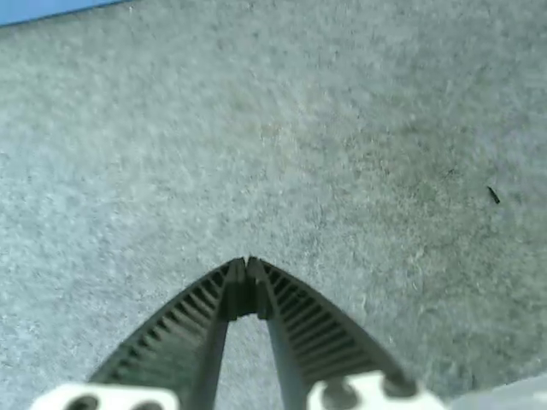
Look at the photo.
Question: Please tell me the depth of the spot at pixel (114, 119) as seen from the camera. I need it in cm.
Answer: 28.7

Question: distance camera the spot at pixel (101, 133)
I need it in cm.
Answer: 28.6

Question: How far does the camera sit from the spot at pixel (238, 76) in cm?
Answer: 28.7

